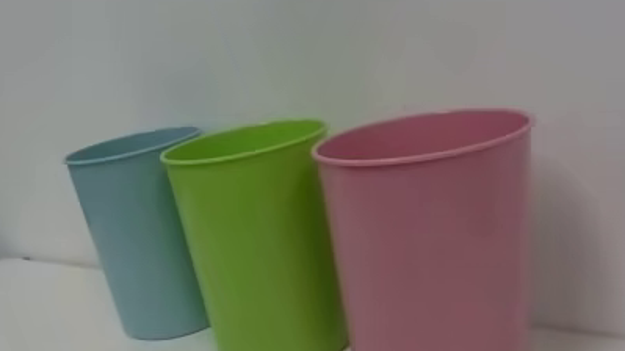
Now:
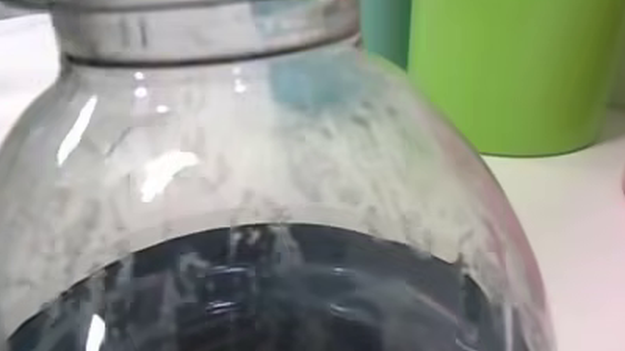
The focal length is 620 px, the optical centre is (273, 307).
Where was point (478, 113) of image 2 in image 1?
out of view
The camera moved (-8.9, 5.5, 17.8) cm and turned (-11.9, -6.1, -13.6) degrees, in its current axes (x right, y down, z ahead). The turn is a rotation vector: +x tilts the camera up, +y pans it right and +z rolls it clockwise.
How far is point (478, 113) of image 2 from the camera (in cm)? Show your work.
Match in image 1: out of view, so can't triangulate
Depth by eye ≈ 42.4 cm
